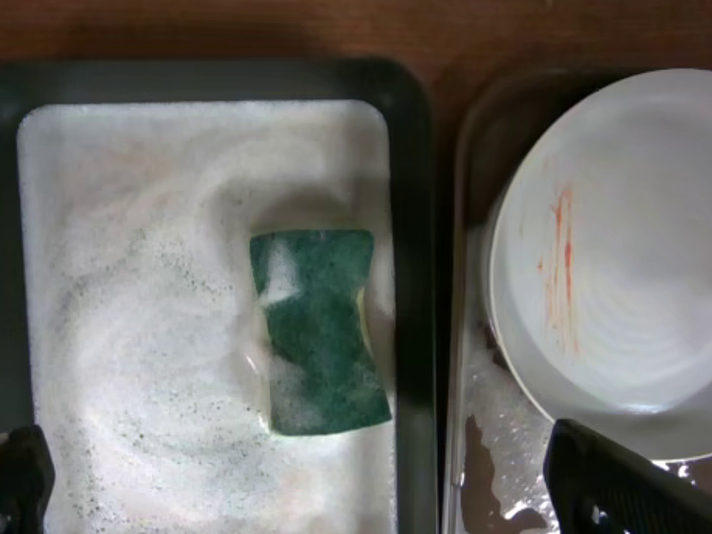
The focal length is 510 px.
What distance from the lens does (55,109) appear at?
21.7cm

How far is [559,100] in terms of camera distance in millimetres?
264

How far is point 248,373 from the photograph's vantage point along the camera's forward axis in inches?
9.47

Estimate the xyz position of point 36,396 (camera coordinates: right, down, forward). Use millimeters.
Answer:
(-151, 61, 222)

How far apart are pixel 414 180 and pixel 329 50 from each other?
76 millimetres

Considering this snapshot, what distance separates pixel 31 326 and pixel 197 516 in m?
0.122

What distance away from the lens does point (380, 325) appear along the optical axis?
251mm

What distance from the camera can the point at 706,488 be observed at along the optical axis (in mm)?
291

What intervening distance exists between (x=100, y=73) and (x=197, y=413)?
160 mm

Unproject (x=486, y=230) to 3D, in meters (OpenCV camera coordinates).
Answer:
(0.064, -0.018, 0.259)

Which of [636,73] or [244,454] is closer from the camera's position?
[244,454]

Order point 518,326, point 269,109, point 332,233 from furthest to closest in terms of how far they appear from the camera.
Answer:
point 518,326 → point 269,109 → point 332,233

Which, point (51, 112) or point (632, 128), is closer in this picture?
point (51, 112)

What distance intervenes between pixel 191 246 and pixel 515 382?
0.582ft

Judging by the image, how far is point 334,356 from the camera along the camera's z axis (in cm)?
21.8

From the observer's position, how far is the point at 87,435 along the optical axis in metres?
0.227

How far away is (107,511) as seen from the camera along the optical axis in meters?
0.230

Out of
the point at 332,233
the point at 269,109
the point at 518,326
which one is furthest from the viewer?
the point at 518,326

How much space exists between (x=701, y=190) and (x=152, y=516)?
0.324 m

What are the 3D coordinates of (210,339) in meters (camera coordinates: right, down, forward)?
(-0.070, 0.035, 0.236)

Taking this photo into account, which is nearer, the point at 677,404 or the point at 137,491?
the point at 137,491

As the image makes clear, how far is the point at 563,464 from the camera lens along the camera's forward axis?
94 mm

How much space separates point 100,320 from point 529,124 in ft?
0.756
